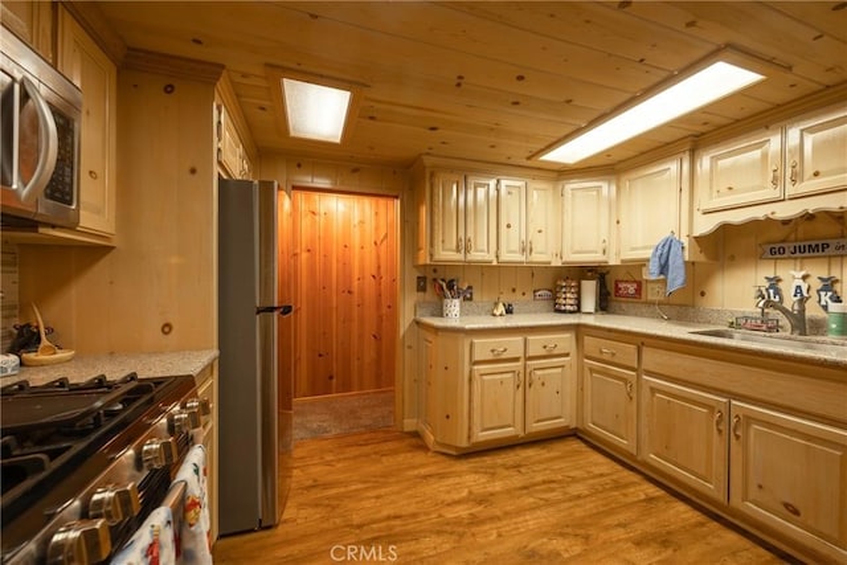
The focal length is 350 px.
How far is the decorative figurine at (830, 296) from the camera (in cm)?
186.9
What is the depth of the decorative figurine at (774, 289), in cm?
207.6
